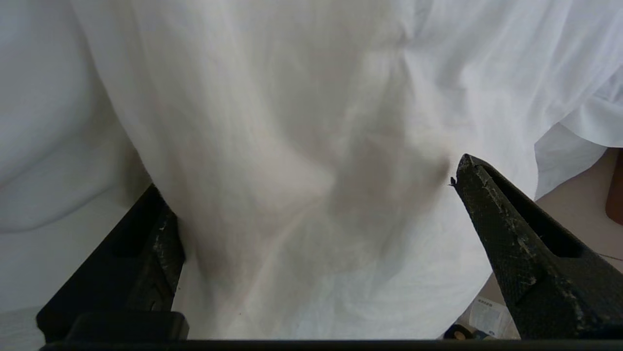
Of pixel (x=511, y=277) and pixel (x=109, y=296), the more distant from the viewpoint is pixel (x=511, y=277).
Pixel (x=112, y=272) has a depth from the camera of 6.9 centimeters.
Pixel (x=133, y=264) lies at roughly 7.1 centimeters from the camera.
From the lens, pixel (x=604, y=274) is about 7.1 centimeters away.
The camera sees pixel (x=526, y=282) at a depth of 8.1 centimeters.
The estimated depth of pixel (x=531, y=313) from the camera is 8.0 centimeters.
